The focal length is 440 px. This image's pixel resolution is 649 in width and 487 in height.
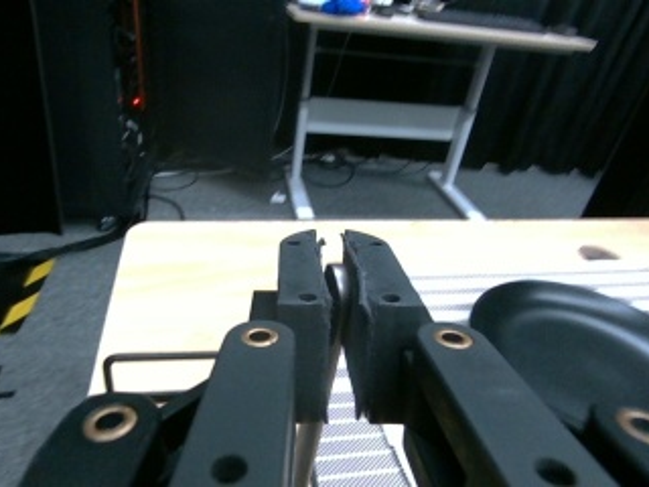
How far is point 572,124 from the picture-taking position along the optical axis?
93.50 inches

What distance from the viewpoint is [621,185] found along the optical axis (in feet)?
4.794

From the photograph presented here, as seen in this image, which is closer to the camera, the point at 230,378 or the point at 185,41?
the point at 230,378

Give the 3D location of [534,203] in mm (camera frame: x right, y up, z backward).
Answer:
(988, 187, -2165)

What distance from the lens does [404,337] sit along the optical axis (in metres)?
0.080

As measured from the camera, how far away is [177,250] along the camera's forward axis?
442 mm

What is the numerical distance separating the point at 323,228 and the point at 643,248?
41.1cm

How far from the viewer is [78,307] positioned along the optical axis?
1.147 m

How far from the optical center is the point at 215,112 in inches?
66.09

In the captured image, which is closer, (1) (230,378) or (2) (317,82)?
(1) (230,378)

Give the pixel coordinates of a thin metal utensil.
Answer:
(337,295)

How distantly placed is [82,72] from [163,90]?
63.5cm

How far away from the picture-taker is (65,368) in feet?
3.234

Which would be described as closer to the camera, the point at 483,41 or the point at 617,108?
the point at 483,41

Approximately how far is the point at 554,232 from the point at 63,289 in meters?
1.209

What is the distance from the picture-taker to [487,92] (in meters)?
2.187

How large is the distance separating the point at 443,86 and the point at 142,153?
4.363ft

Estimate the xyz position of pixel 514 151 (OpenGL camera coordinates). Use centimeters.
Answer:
(97.9, 48.0, -236.9)
